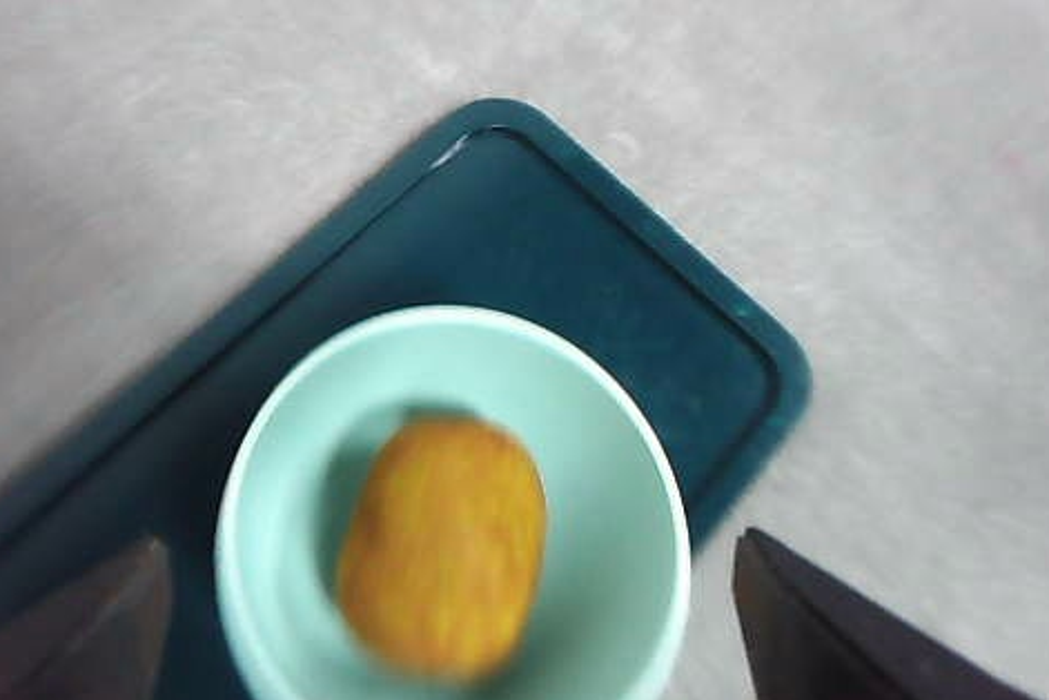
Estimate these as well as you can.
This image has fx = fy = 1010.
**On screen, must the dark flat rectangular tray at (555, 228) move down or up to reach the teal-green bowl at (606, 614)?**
down

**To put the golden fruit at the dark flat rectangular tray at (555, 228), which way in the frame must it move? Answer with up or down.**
up

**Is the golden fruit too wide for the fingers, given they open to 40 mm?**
yes

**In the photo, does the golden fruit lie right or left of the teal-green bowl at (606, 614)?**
left

